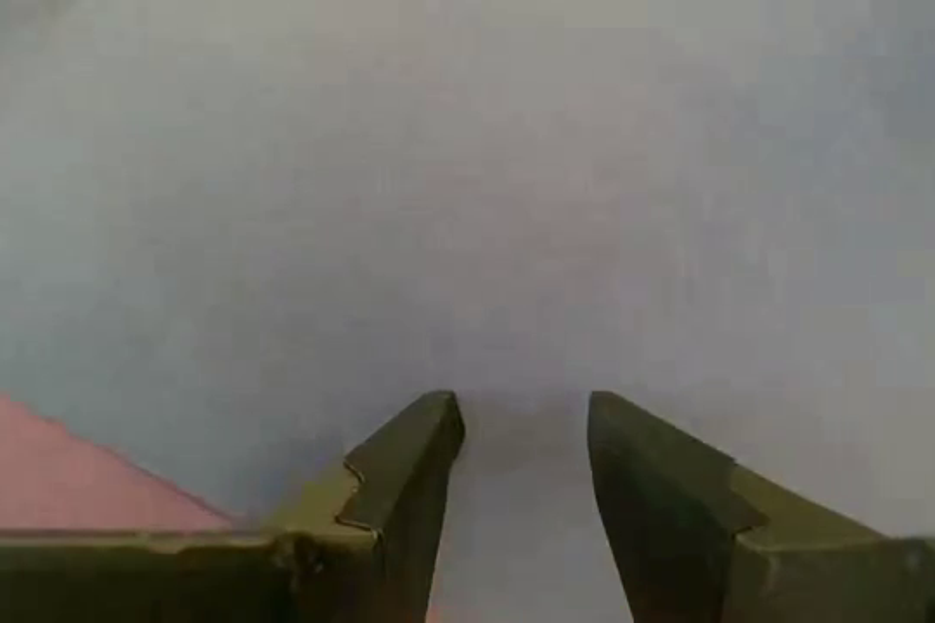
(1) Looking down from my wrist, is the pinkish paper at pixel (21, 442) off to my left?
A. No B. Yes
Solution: B.
